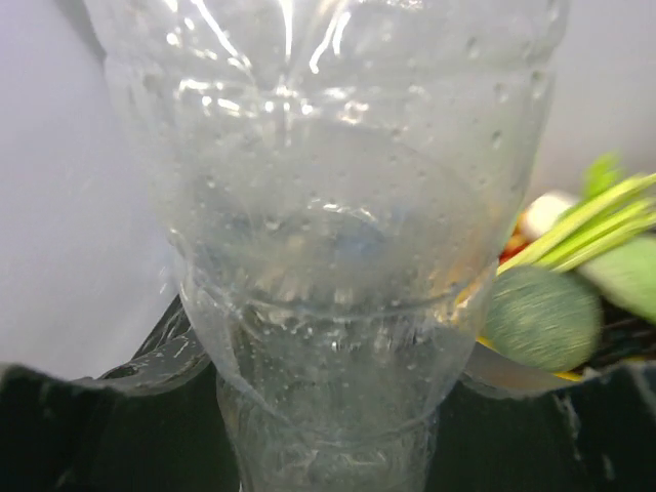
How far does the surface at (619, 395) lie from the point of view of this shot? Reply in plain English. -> The estimated depth of the surface at (619, 395) from the camera is 4.5 centimeters.
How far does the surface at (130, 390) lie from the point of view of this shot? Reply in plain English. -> The estimated depth of the surface at (130, 390) from the camera is 6.7 centimeters.
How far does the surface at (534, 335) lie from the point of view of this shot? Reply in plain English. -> The estimated depth of the surface at (534, 335) from the camera is 39.1 centimeters.
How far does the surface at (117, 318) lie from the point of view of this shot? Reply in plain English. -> The estimated depth of the surface at (117, 318) from the camera is 79.9 centimeters.
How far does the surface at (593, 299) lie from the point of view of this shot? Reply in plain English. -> The estimated depth of the surface at (593, 299) from the camera is 41.2 centimeters.
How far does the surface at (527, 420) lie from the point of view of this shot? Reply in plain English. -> The estimated depth of the surface at (527, 420) from the camera is 6.2 centimeters.
